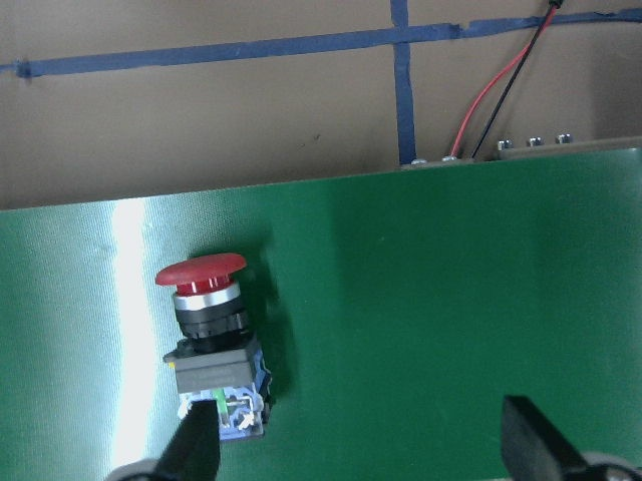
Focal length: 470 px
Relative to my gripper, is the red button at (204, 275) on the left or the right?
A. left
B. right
A.
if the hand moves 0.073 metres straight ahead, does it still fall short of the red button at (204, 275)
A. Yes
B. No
B.
